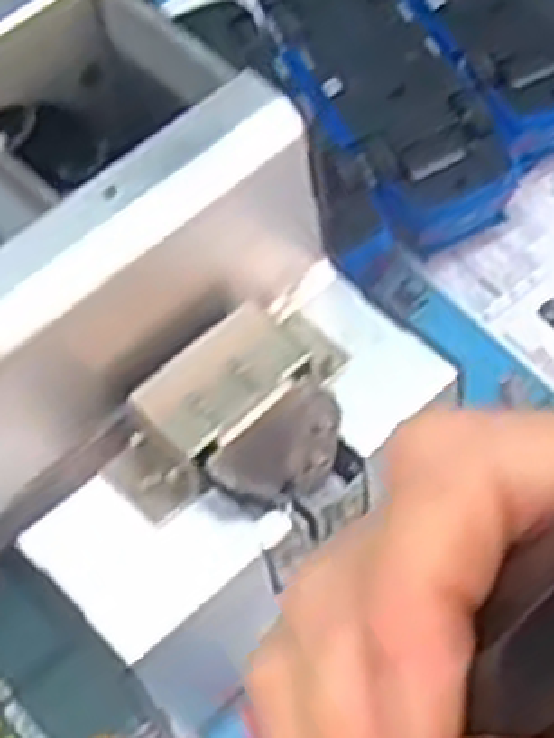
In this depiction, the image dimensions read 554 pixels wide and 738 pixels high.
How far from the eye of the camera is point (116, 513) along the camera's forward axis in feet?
1.16

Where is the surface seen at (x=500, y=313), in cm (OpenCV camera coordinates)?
(8.2, -2.1, 46.7)

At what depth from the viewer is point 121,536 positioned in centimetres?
35.0

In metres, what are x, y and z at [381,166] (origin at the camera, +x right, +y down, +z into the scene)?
(0.038, -0.073, 0.462)

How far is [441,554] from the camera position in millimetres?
176

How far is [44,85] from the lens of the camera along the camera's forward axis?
1.271 ft

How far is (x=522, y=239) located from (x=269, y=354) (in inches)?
6.77

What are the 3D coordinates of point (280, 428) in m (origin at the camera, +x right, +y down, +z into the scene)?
(0.001, 0.016, 0.347)

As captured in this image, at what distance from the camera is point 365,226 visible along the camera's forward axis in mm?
455

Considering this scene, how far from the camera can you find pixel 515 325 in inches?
18.26

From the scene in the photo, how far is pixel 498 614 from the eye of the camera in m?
0.18

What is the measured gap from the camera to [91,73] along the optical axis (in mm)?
397

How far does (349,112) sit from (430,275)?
0.07 metres

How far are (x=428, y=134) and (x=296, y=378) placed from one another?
15.5 centimetres

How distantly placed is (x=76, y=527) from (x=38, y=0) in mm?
147

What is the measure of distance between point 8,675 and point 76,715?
2.7 cm

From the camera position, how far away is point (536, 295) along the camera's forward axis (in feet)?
1.54
